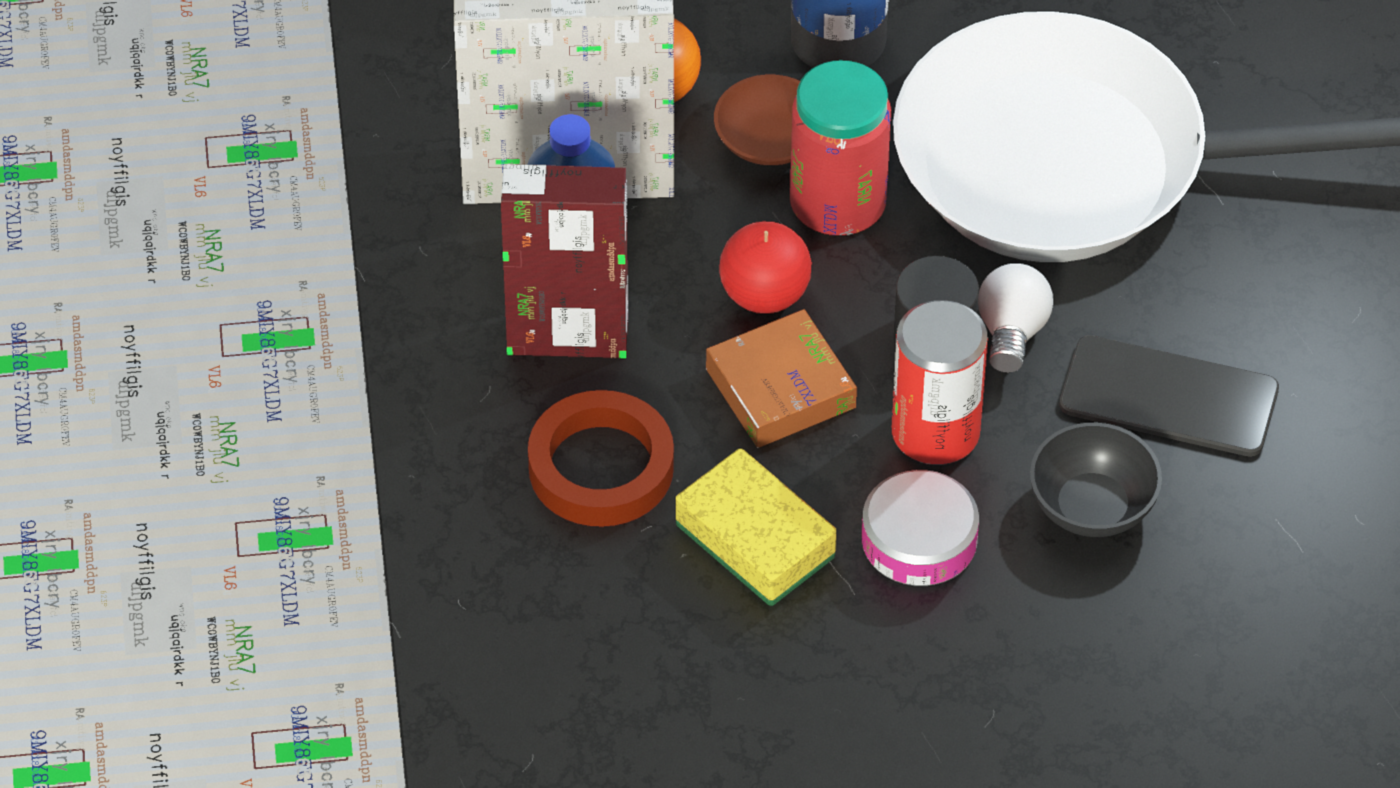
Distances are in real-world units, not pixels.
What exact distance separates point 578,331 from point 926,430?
0.278m

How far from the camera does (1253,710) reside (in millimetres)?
3740

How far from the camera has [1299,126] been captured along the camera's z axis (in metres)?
3.997

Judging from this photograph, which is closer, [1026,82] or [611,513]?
[611,513]

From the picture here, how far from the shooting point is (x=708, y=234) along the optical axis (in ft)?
13.140

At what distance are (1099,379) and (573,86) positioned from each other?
1.486 ft

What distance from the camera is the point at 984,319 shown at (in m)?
3.922

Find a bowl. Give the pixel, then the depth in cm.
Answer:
[1095, 479], 385.9 cm

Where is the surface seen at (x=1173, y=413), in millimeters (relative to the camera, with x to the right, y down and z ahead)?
(354, 15, 3892)

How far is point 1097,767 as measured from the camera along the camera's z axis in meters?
3.710

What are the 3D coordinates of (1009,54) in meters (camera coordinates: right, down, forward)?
(0.243, -0.267, 4.092)

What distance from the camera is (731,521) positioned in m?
3.797

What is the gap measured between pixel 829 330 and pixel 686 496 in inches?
8.44

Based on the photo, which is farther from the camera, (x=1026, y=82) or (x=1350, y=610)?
(x=1026, y=82)

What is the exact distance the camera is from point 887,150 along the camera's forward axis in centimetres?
395.8

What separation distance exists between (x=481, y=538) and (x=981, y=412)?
0.383 meters

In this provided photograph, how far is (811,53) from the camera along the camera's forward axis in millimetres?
4096
